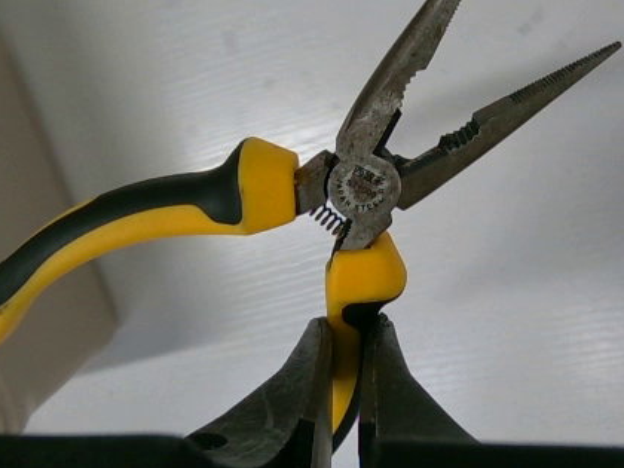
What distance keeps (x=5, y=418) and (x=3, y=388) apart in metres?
0.01

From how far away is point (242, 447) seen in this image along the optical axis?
0.232ft

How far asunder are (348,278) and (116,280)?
0.862ft

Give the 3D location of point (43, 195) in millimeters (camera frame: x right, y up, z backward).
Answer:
(-144, 20, -332)

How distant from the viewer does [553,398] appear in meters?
0.30

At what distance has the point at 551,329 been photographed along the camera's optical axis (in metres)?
0.29

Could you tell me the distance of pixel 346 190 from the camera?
0.398 ft

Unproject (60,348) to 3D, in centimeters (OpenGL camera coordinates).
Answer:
(-12.5, -5.7, -30.2)

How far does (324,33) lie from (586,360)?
0.706 feet

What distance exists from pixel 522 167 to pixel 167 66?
19.2 cm

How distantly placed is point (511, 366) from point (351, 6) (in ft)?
0.67

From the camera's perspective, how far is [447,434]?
7.6 centimetres

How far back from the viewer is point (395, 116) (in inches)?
4.66

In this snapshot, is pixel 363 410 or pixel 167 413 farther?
pixel 167 413

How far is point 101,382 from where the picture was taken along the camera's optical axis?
0.38 metres

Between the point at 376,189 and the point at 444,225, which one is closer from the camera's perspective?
the point at 376,189

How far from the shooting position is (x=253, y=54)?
306 millimetres

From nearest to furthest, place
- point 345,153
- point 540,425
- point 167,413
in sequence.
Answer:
point 345,153
point 540,425
point 167,413

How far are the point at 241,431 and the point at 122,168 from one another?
0.946ft

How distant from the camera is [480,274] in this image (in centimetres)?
29.7

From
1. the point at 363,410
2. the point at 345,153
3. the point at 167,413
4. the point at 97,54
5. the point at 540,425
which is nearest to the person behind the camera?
the point at 363,410

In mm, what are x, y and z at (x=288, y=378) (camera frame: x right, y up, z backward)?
(-4, -25, -102)

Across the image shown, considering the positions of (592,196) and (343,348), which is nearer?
(343,348)
